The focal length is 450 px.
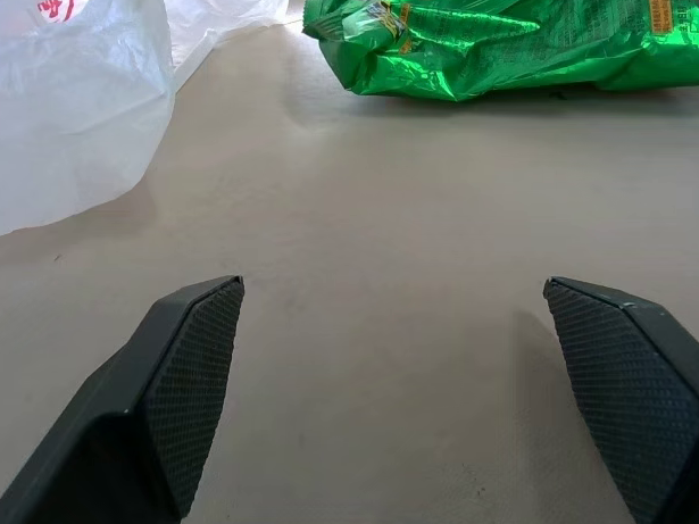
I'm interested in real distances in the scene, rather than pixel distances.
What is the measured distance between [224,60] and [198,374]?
0.249 meters

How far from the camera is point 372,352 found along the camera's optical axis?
10.8 centimetres

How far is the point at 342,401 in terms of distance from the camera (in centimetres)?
9.8

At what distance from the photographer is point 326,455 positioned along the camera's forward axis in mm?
89

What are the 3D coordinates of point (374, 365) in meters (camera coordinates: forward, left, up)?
(0.105, -0.006, -0.024)

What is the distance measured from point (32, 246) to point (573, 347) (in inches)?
6.37

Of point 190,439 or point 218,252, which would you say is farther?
point 218,252

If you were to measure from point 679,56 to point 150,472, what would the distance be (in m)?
0.215

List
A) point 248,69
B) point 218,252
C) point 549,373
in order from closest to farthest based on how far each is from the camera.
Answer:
point 549,373 → point 218,252 → point 248,69

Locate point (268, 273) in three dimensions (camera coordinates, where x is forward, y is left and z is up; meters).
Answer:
(0.130, 0.023, -0.003)

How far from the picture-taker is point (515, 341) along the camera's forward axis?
10.8 cm

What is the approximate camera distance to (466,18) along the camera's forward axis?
0.598ft

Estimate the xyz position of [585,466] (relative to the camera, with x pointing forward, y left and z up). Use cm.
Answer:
(8.7, -4.6, -4.0)

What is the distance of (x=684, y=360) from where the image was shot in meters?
0.063

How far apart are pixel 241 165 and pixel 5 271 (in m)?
0.085

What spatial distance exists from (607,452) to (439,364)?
0.124 feet

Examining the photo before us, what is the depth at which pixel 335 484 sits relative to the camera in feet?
0.280

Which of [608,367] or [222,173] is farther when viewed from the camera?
[222,173]

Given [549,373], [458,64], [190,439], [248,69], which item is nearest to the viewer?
[190,439]

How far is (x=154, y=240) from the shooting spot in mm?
144

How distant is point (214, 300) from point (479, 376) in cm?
6.1

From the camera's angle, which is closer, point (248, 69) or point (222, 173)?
point (222, 173)

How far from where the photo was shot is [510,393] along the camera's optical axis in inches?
3.90
